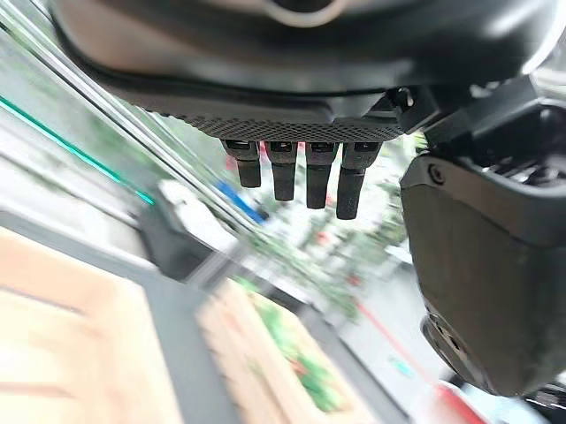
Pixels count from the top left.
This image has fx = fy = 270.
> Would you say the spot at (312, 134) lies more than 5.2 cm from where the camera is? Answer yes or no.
Yes
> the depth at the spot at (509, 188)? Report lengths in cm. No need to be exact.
6
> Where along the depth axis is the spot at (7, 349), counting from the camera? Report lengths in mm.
308
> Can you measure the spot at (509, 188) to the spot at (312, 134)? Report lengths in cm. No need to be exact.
5
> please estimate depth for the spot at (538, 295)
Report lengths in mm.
88
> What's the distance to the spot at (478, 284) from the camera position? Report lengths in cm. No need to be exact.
10
